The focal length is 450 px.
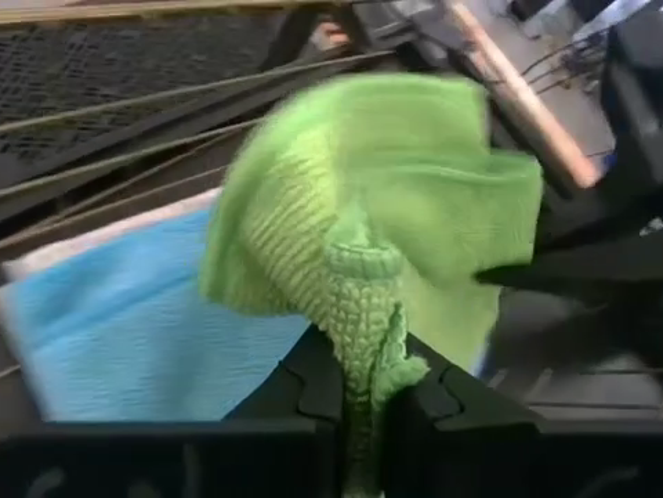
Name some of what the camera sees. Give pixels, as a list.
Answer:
- sky blue towel [127,332]

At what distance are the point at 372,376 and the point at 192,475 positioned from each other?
0.164 feet

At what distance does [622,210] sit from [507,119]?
275 mm

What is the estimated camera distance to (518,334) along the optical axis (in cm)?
34.6

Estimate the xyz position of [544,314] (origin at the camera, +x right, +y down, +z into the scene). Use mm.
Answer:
(174, 54, 372)

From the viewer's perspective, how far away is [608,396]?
0.368 m

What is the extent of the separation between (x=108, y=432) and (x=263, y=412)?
0.089 feet

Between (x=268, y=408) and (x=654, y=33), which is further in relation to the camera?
(x=654, y=33)

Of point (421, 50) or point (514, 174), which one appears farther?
point (421, 50)

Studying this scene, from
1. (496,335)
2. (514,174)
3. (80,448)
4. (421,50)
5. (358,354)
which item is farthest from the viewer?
(421,50)

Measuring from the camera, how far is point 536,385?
33.2 cm

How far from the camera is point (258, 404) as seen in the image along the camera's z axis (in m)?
0.061

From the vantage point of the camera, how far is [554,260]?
0.622 feet

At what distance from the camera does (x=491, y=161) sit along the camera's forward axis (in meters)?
0.178

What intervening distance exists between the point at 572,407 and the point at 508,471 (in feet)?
1.169

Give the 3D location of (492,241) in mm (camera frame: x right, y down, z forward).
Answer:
(66, -3, 187)

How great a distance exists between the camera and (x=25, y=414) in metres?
0.172

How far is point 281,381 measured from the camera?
0.224 feet
